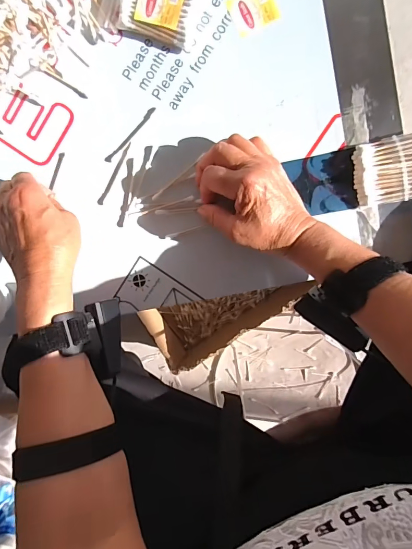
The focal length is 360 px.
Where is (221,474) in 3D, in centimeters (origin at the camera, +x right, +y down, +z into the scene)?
(1.5, 19.8, 36.3)

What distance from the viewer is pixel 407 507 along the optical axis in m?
0.202

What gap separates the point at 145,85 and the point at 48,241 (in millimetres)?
192

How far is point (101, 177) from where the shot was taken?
0.374 metres

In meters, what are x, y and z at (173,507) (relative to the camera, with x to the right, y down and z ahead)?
(-0.030, 0.210, 0.330)

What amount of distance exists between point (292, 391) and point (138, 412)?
0.560 metres

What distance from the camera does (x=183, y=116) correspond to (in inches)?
14.42

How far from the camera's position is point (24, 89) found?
361mm

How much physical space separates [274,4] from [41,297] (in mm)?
354

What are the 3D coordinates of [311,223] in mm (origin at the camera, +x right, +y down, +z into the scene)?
(97, -47, 334)

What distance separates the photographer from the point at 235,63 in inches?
14.21

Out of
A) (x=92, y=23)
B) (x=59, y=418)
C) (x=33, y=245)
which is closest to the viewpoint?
(x=59, y=418)

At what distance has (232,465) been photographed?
37.2cm

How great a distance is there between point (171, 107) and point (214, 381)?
2.175 feet

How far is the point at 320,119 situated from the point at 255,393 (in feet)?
2.213

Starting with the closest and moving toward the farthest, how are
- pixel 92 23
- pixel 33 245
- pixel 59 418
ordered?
1. pixel 59 418
2. pixel 33 245
3. pixel 92 23

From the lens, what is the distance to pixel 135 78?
0.362 meters

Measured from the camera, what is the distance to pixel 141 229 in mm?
383

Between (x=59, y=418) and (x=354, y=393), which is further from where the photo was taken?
(x=354, y=393)

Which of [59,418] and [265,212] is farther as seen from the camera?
[265,212]

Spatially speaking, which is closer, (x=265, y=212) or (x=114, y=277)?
(x=265, y=212)

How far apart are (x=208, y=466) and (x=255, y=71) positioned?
0.405 metres

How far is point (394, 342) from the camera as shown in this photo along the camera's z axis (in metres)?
0.292
